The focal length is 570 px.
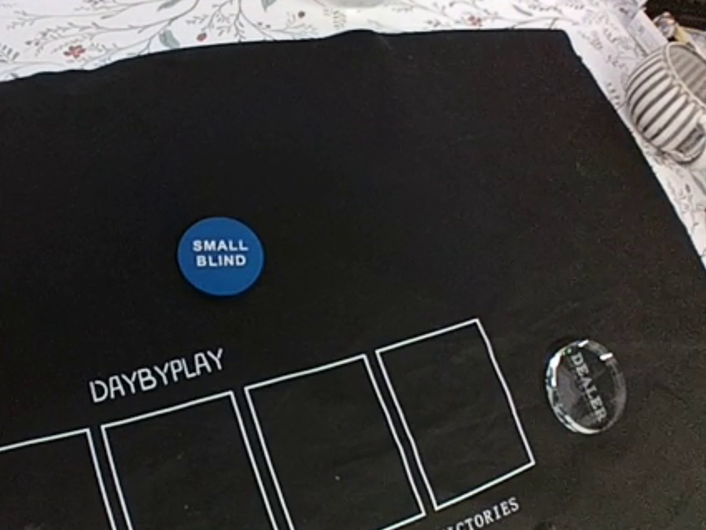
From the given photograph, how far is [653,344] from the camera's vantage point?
375mm

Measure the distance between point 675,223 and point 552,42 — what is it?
0.207m

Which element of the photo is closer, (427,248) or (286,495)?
(286,495)

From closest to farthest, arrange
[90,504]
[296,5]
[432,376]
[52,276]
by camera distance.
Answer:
[90,504] < [52,276] < [432,376] < [296,5]

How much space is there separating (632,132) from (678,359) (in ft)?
0.715

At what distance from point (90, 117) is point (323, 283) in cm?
18.6

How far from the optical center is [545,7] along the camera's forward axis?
0.536 m

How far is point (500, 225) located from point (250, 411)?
0.209m

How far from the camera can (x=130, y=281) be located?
293 millimetres

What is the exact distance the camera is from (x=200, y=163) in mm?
337

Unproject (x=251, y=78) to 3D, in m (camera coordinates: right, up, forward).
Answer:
(-0.069, 0.131, 0.379)

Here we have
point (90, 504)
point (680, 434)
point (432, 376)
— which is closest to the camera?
point (90, 504)

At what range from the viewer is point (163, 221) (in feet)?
1.031

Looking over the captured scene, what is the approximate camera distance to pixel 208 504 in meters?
0.255

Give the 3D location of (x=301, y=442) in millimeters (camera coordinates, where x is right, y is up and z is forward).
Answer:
(-26, -92, 282)

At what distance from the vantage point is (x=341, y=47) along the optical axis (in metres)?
0.416

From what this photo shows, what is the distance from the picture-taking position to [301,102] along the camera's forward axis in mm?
380

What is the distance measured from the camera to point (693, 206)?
46.1 cm

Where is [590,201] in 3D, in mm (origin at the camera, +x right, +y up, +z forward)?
(186, 49, 417)

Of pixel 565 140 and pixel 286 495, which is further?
pixel 565 140

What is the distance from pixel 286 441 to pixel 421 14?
37.6cm

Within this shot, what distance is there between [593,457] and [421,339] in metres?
0.137

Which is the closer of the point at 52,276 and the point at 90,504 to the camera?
the point at 90,504
